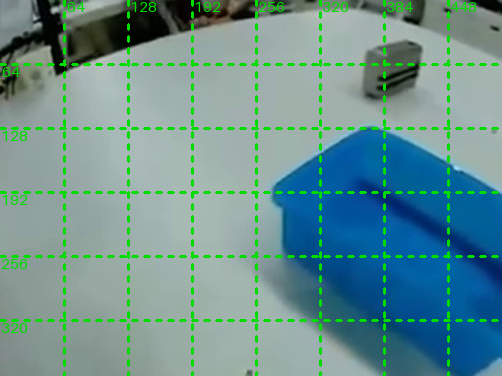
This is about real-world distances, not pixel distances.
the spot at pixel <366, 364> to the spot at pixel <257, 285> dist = 0.084 meters.
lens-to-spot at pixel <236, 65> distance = 0.533 meters.
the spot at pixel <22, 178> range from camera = 0.325 meters.
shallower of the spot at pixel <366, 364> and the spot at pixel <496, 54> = The spot at pixel <366, 364>.
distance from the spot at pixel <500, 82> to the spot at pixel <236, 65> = 0.542 meters.
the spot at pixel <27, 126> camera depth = 0.432 meters.
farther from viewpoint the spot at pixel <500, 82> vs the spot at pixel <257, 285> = The spot at pixel <500, 82>.
